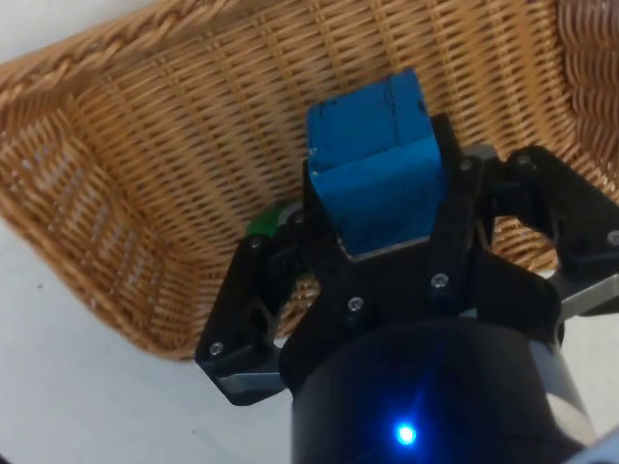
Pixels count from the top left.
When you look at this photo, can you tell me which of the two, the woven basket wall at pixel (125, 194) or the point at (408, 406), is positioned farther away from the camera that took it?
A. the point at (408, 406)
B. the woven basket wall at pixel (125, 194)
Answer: B
